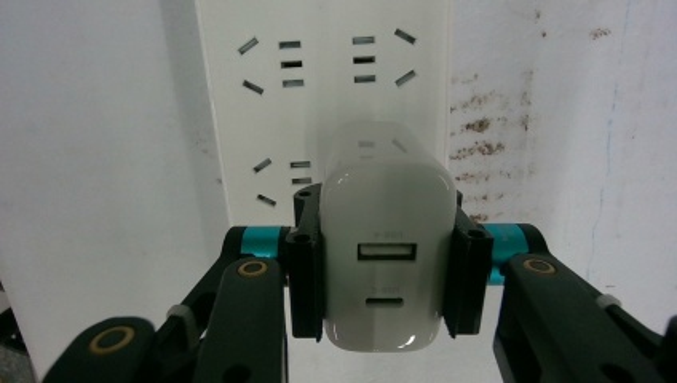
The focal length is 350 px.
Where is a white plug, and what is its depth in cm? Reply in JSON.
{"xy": [388, 190], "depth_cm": 7.9}
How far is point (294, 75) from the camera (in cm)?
12.1
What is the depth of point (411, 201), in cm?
7.9
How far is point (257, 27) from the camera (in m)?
0.116
